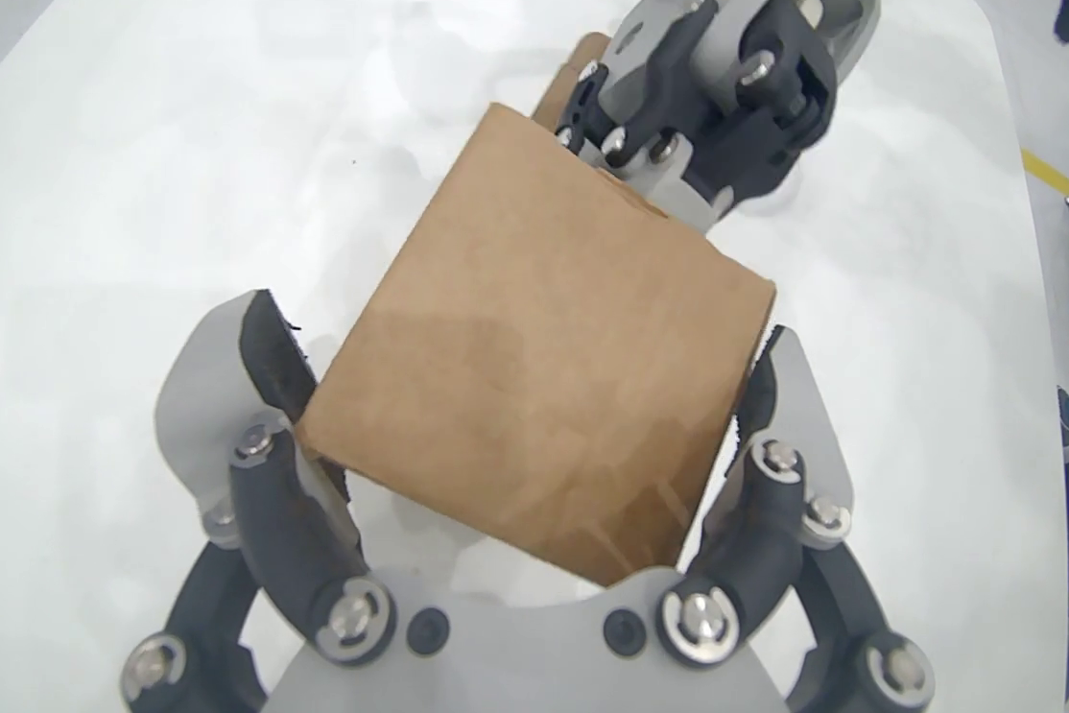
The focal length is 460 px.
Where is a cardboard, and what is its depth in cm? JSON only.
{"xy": [541, 372], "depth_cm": 9.6}
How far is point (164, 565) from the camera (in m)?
0.13
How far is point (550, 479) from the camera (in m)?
0.09
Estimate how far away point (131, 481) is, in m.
0.13
